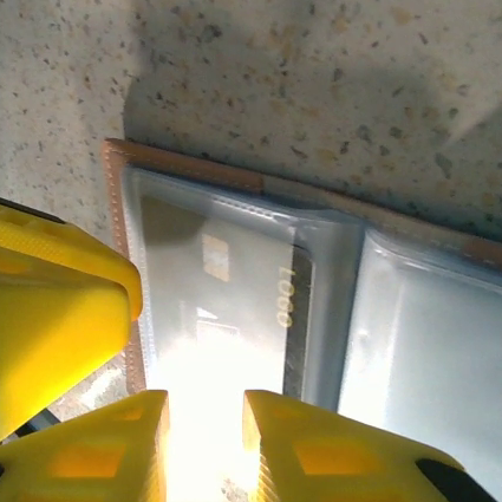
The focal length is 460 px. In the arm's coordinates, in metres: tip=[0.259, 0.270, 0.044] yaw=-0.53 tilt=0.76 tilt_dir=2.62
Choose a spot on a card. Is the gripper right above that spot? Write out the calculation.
Card: at (227, 289)
Spot straight below the gripper: (278, 352)
Error right in the image ≈ -0.015 m
Error up in the image ≈ 0.011 m
Image right, in the arm's axes = (cos(yaw), sin(yaw)) = (cos(-0.53), sin(-0.53)) = (0.863, -0.506)
Image up, in the arm's axes = (-sin(yaw), cos(yaw)) = (0.506, 0.863)
Move = error right · image right + error up · image up = -0.015 · (0.863, -0.506) + 0.011 · (0.506, 0.863) = (-0.007, 0.017) m
New position = tip + move = (0.259, 0.270) + (-0.007, 0.017) = (0.252, 0.287) m
Length of the move = √((-0.007)² + 0.017²) = 0.018 m
Lined up (within 0.02 m)? 0.018 < 0.02, so yes
